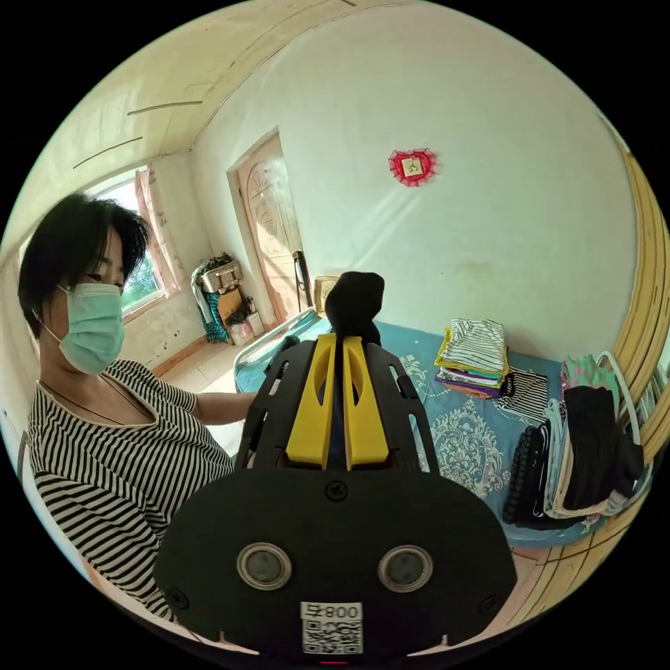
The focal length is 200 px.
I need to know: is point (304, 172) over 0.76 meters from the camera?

Yes

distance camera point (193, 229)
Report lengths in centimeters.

Maybe 218.5 centimeters.

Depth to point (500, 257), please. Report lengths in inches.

I'd estimate 27.0 inches.

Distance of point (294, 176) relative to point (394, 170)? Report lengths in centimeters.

About 77.6 centimeters.

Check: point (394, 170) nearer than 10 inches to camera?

No

